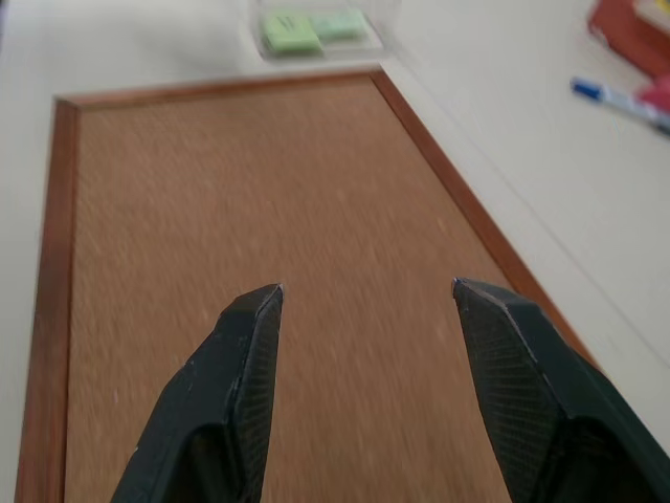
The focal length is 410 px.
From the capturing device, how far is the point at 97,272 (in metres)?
0.242

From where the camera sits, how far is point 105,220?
0.265m

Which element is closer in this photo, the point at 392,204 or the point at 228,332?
the point at 228,332

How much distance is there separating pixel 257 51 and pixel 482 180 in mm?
258

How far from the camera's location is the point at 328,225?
0.924 feet

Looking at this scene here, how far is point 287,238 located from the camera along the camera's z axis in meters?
0.272

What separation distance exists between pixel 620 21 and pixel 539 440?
64.8cm

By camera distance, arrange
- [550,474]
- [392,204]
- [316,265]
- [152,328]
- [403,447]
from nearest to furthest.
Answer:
[550,474] → [403,447] → [152,328] → [316,265] → [392,204]

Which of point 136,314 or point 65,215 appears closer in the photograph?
point 136,314

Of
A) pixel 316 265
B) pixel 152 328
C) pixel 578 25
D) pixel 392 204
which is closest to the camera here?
pixel 152 328

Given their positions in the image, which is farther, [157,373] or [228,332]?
[157,373]

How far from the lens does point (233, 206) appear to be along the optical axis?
284mm

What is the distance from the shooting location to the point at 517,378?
6.9 cm

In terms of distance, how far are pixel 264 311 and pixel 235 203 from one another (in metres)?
0.217

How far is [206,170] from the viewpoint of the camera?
0.992 feet

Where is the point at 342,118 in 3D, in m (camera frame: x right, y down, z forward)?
(0.012, -0.118, 0.360)

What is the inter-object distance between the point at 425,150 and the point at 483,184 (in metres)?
0.056

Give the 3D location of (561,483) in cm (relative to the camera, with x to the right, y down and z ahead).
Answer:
(3.6, 3.6, 6.3)

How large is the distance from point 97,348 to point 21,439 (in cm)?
4.9

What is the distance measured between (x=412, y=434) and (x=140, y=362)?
0.476ft

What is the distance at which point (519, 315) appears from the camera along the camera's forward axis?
0.073 meters

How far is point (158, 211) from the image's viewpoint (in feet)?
0.902

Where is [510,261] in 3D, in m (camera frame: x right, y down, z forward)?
(0.123, 0.006, 0.277)
